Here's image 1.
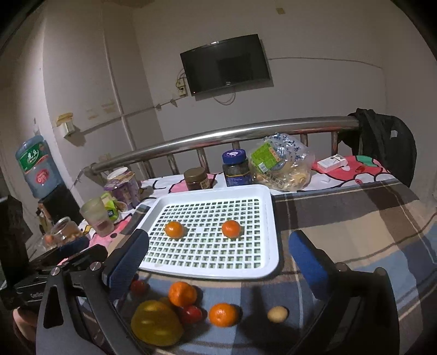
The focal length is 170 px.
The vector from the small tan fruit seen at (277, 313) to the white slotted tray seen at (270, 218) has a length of 184mm.
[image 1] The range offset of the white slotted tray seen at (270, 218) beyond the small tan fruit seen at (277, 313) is 150mm.
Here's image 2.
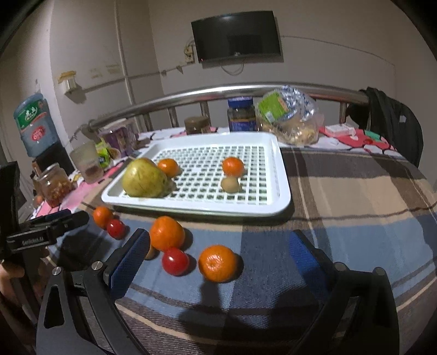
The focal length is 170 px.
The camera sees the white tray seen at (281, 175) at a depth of 234mm.
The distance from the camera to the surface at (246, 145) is 388mm.
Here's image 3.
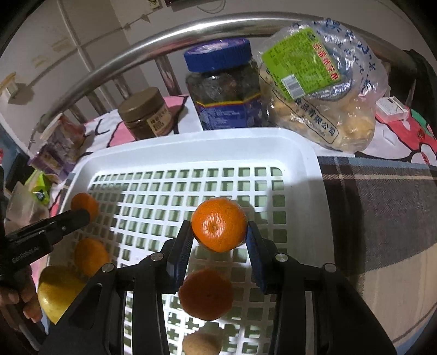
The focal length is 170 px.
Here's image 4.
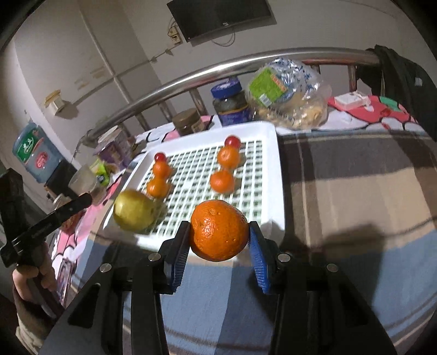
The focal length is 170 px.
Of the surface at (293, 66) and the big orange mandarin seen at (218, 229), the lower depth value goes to the big orange mandarin seen at (218, 229).
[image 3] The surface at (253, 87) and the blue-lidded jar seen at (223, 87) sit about 28mm from each other.
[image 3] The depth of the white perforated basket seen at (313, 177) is 118mm.
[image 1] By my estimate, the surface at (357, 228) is 243mm from the camera.
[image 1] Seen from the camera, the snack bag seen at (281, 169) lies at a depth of 417mm.
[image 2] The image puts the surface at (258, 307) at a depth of 126mm.
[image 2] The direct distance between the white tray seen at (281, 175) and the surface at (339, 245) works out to 131mm.
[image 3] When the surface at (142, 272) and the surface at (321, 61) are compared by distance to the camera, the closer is the surface at (142, 272).
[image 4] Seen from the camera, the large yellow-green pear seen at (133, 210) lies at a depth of 224mm.
